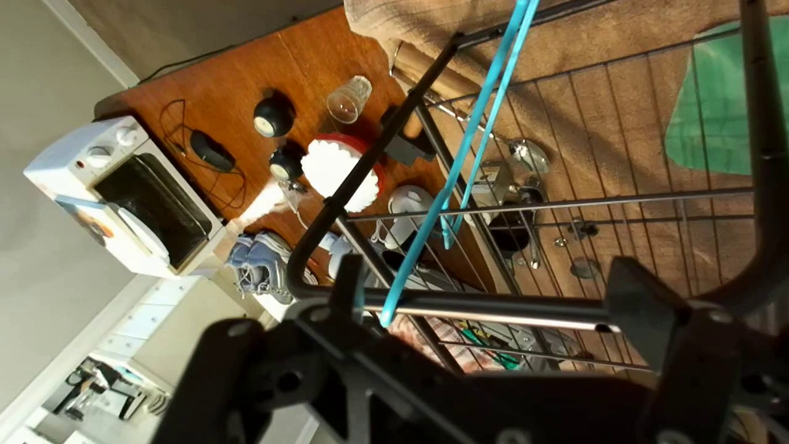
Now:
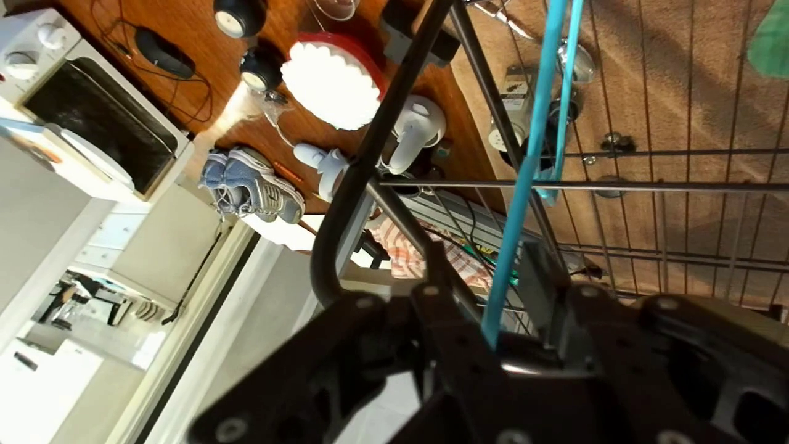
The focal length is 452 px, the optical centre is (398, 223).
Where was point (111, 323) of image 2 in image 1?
[122, 417]
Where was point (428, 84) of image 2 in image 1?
[421, 175]
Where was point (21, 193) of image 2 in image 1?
[68, 274]
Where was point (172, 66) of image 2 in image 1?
[216, 160]
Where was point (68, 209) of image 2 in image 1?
[105, 292]
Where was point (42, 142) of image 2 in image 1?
[102, 218]
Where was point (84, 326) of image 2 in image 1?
[96, 419]
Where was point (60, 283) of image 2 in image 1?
[81, 372]
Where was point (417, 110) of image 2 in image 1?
[411, 196]
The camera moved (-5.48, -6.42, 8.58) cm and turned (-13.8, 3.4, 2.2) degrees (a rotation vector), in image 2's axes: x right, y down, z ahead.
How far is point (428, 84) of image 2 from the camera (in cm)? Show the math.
In image 1: (421, 175)
Lens distortion: small
With the camera's turn undone = (421, 175) rotated by (13.8, -3.4, -2.2) degrees = (390, 59)
Disparity in x = 390 - 428 = -38 px
Pixels from centre = 390 - 398 = -8 px
Depth = (focal length · move right - pixels from centre · move ahead) / disparity = (452 · (-5.48) - (-8) · 8.58) / (-38) = (-2476.96 - (-68.64)) / (-38) = -2408.32 / (-38) = 63.4 cm
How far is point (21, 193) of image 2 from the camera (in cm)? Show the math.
In image 1: (68, 274)
Lens distortion: small
With the camera's turn undone = (68, 274) rotated by (13.8, -3.4, -2.2) degrees = (26, 178)
Disparity in y = 178 - 193 = -15 px
Pixels from centre = 178 - 223 = -45 px
Depth = (focal length · move down - pixels from centre · move ahead) / disparity = (452 · (-6.42) - (-45) · 8.58) / (-15) = (-2901.84 - (-386.1)) / (-15) = -2515.74 / (-15) = 167.7 cm
